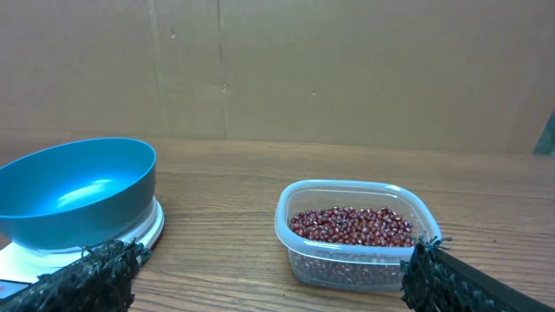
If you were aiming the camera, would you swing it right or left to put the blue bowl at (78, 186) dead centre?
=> left
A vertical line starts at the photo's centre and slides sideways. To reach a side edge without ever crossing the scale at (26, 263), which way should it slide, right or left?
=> right
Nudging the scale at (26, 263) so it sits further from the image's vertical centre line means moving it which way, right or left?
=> left
